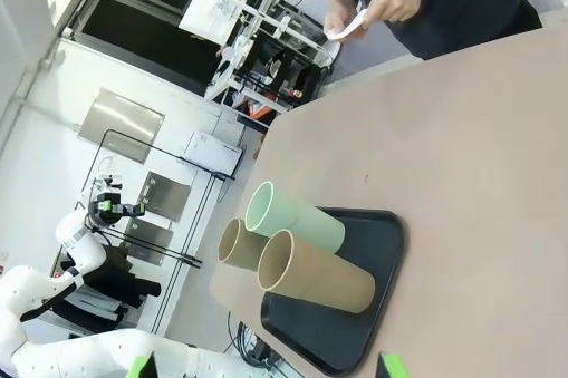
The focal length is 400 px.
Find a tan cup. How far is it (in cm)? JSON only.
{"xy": [296, 269], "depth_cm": 49.7}
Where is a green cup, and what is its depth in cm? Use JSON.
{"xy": [273, 211], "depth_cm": 61.2}
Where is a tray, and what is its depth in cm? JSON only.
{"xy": [334, 338], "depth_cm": 61.1}
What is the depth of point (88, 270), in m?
1.130
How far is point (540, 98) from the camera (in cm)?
37.9
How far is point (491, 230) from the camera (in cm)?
41.3
